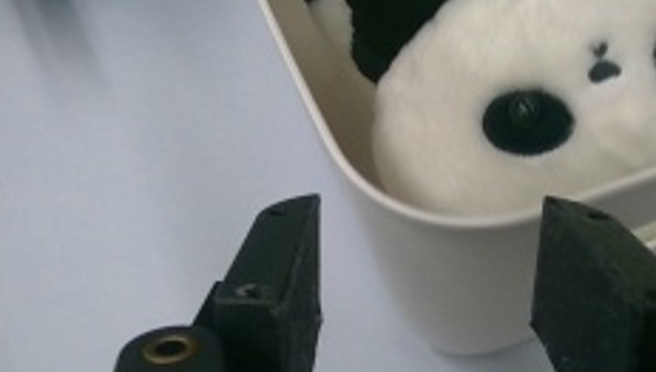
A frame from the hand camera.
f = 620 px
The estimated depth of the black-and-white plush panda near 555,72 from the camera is 0.189 m.
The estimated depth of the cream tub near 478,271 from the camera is 0.156 m.
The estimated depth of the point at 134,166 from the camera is 0.340 m.
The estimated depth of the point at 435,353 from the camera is 0.260 m.
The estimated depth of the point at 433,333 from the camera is 0.238 m.
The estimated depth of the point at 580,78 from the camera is 0.186 m.
